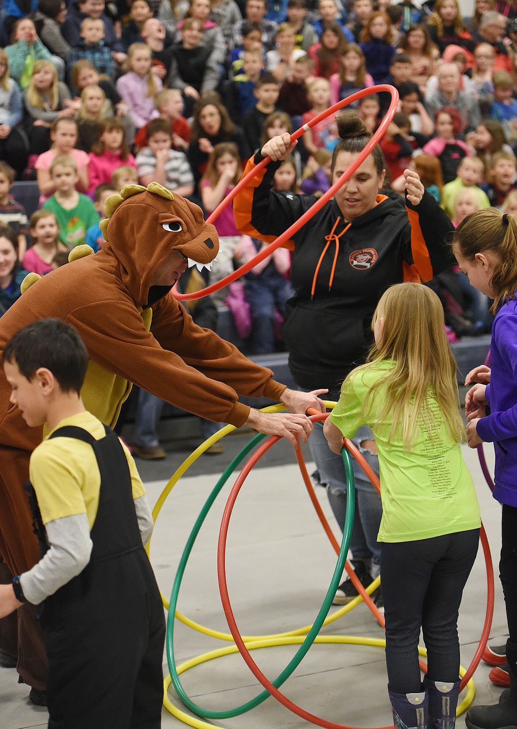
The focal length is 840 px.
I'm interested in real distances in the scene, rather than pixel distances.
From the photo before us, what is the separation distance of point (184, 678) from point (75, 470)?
1.56 m

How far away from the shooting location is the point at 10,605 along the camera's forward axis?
74.9 inches

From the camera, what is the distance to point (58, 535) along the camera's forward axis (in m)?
1.85

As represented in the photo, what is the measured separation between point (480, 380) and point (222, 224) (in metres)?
4.05

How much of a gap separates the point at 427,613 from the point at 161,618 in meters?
0.81

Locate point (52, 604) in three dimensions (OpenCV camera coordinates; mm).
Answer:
(-473, 551, 1937)

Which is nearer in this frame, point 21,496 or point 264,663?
point 21,496

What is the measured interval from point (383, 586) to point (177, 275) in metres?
1.12

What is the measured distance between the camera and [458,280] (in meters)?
7.14

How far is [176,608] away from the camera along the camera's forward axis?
3652mm

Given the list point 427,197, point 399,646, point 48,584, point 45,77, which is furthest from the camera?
point 45,77

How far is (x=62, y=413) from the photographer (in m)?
1.96

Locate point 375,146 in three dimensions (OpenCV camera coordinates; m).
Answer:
(0.45, -0.83, 3.21)

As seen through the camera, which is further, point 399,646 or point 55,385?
point 399,646

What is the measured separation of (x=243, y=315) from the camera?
21.2 feet

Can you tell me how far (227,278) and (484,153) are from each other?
588 centimetres

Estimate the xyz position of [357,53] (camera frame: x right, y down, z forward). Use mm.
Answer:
(1007, -3179, 8602)

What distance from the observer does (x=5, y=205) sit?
6.05 metres

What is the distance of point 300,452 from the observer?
3152mm

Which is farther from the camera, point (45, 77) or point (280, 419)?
point (45, 77)

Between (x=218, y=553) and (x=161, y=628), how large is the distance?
535 millimetres

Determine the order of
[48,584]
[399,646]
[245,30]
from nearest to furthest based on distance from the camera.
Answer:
[48,584] < [399,646] < [245,30]

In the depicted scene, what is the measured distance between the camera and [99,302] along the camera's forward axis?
2406 mm
